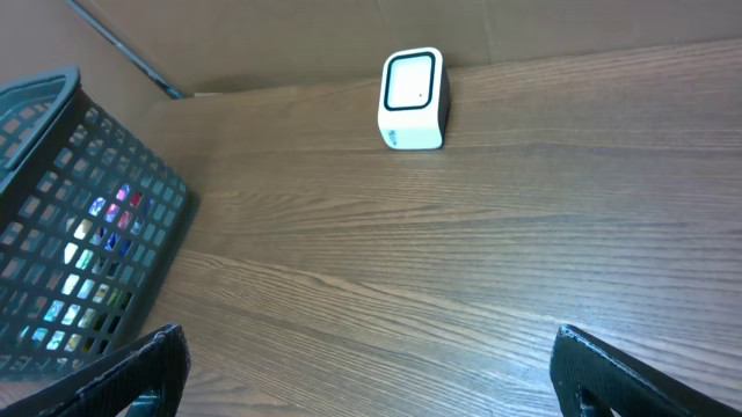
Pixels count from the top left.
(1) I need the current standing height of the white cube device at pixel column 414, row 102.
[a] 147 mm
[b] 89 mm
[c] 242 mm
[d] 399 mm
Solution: [b]
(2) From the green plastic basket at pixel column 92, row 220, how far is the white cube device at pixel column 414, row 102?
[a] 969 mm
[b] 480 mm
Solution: [b]
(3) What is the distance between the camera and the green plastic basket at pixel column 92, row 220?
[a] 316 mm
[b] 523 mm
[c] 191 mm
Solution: [b]
